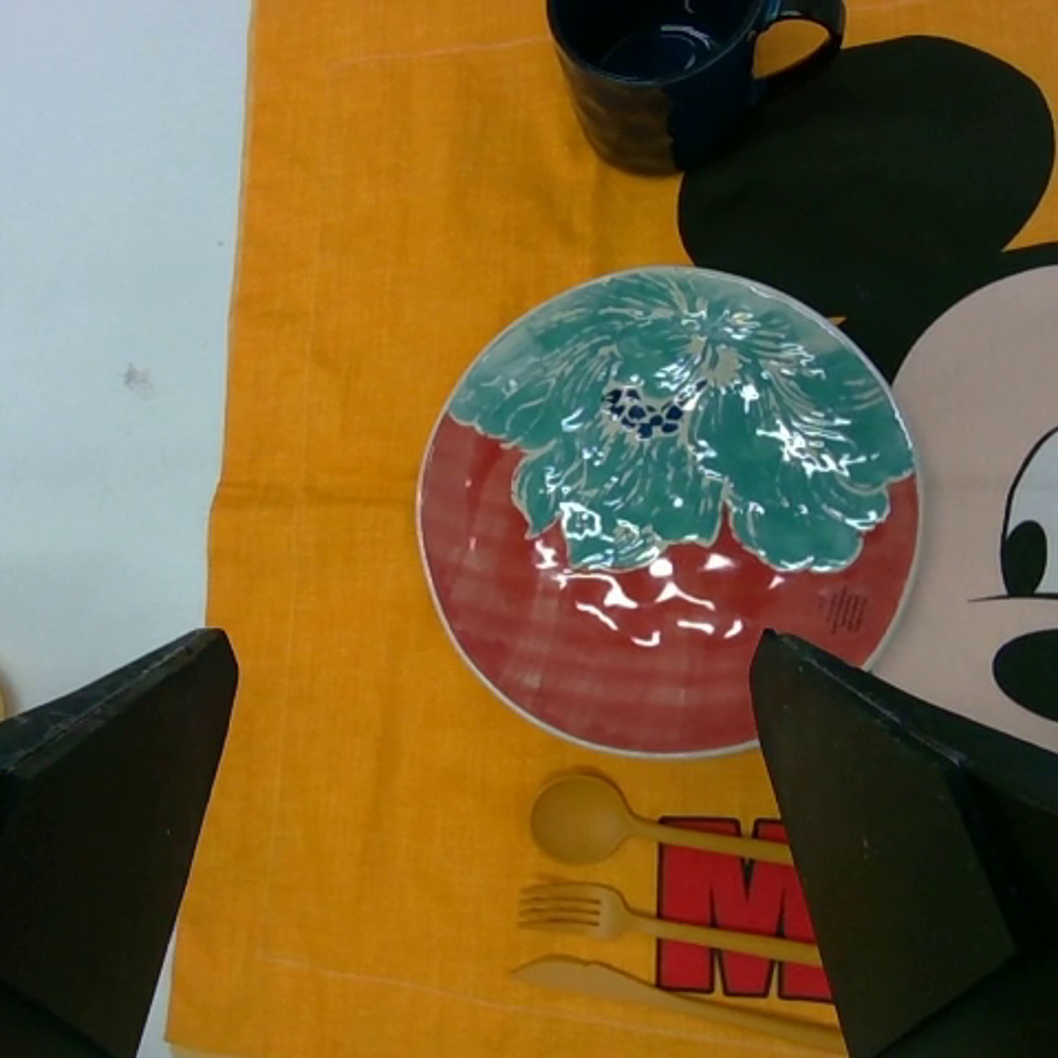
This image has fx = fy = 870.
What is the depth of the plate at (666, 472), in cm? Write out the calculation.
Actual span ≈ 21.7 cm
Opposite edges: (463, 656), (869, 364)
Span in the image = √((869 − 463)² + (656 − 364)²) = 500 px
Depth = focal length × actual span ÷ span in the image = 870 × 21.7 ÷ 500 = 37.8 cm
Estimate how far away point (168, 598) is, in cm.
45.6
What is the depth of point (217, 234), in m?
0.478
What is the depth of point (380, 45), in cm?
47.0
